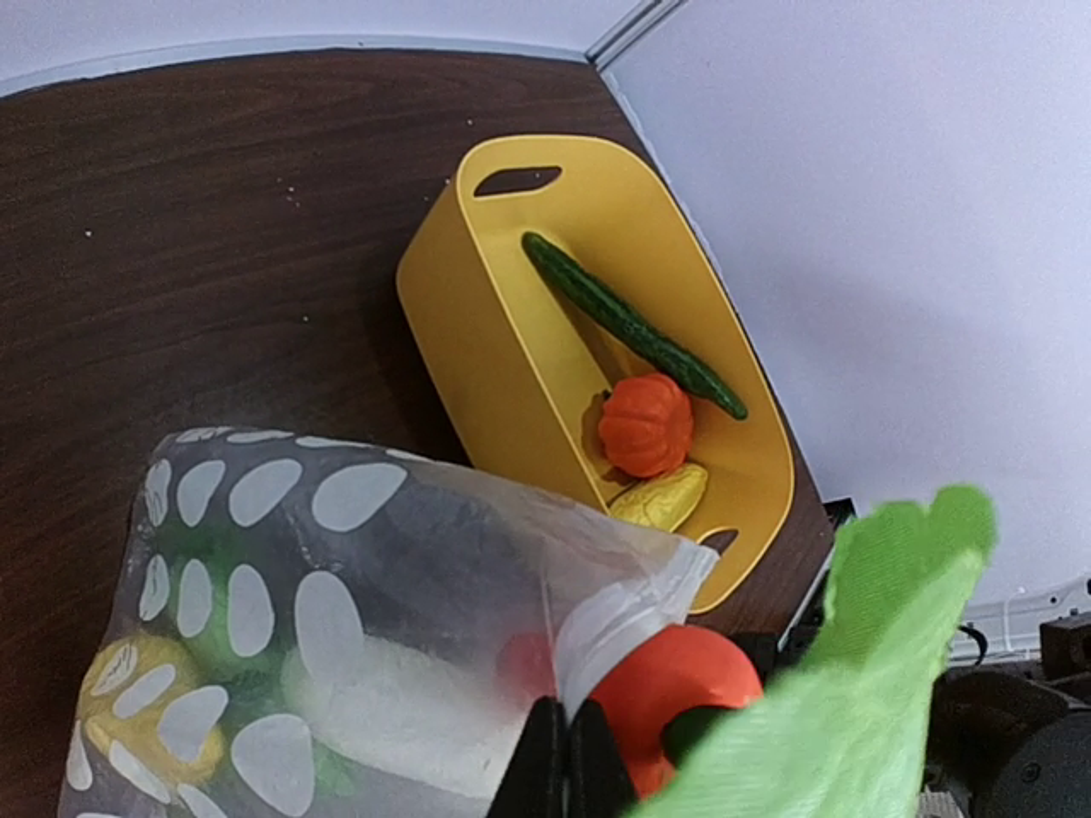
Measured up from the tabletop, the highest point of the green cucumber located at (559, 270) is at 3.3 inches.
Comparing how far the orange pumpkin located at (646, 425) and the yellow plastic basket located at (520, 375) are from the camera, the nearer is the yellow plastic basket.
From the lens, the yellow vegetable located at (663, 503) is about 16.5 inches away.
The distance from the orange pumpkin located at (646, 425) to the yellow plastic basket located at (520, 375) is 6.0 inches.
